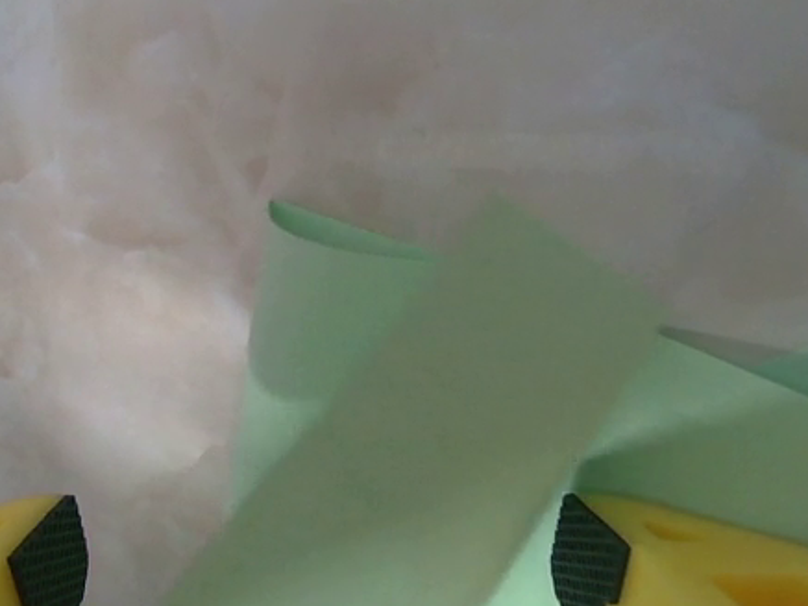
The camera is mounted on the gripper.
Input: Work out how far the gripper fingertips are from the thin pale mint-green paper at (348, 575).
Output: 2.7 centimetres.
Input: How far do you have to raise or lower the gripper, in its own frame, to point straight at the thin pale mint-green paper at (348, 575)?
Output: Down by 2.4 centimetres.
